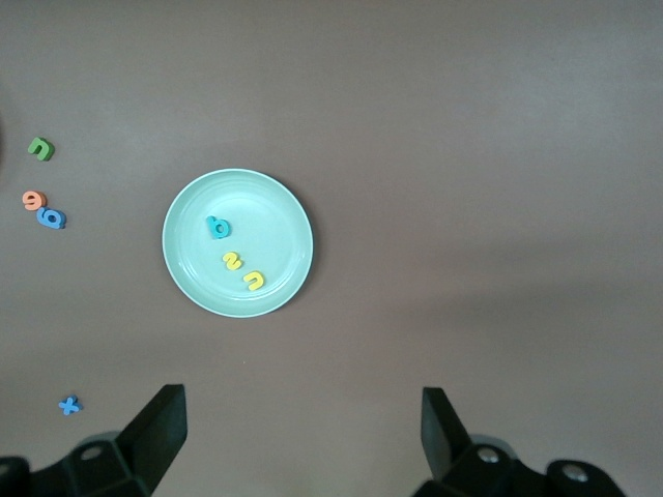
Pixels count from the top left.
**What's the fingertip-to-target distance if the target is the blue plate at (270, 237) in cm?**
39.4 cm.

